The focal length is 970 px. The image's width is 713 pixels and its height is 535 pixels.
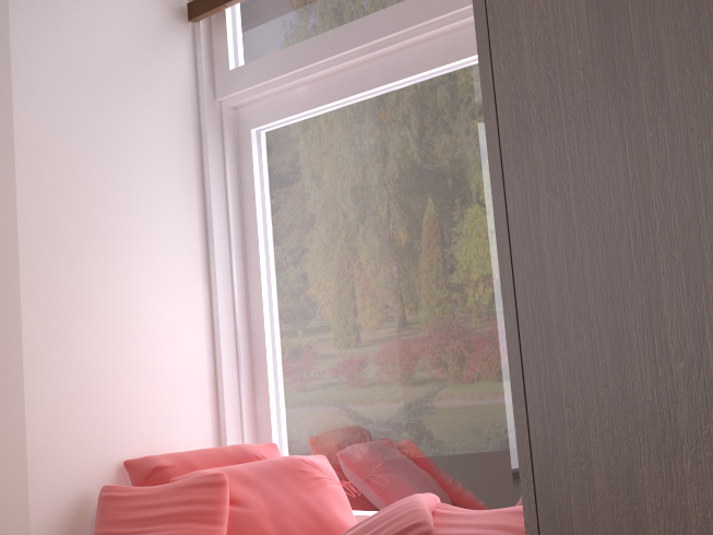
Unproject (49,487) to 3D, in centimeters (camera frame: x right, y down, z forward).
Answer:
(-75, 54, 241)

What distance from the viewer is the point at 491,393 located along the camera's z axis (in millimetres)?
2339

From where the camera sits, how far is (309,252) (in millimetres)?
2764

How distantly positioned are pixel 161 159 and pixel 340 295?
2.14 ft

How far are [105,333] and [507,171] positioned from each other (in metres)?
1.46

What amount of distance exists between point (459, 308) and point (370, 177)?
1.50ft

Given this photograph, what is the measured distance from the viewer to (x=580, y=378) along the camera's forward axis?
138cm

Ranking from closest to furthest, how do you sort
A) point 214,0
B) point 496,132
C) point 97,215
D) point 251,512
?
point 496,132
point 251,512
point 97,215
point 214,0

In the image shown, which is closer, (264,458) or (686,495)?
(686,495)

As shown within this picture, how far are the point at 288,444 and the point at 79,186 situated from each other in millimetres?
931

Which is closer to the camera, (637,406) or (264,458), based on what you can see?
(637,406)

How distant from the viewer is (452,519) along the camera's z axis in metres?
2.02

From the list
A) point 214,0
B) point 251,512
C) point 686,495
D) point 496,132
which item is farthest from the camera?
point 214,0

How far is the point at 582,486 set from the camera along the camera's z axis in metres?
1.37

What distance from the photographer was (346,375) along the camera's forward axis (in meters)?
2.66

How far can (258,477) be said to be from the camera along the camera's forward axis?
2.49 m

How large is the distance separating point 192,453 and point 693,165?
172 cm

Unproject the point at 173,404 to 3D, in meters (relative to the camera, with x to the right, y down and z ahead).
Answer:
(-0.51, 0.38, 2.71)

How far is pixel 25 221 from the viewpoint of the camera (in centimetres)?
245

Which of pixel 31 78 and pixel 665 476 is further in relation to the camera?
pixel 31 78

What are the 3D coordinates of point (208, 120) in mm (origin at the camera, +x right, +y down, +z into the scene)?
(-444, -440, 2905)

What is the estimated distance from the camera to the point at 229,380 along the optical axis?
2.84 metres

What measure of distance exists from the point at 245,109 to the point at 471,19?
2.83 ft
